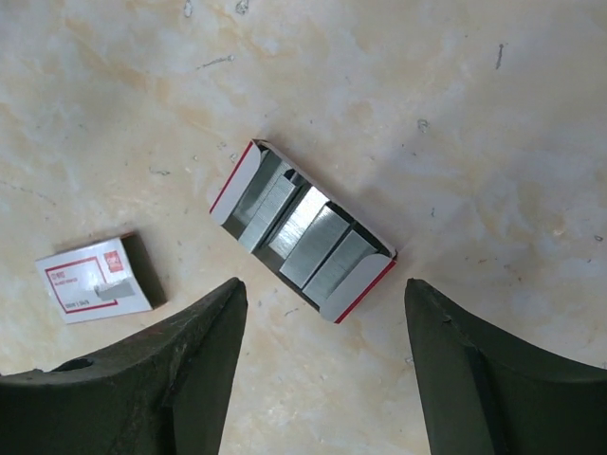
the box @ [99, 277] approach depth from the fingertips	1.3 in.
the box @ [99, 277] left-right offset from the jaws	4.5 in left.
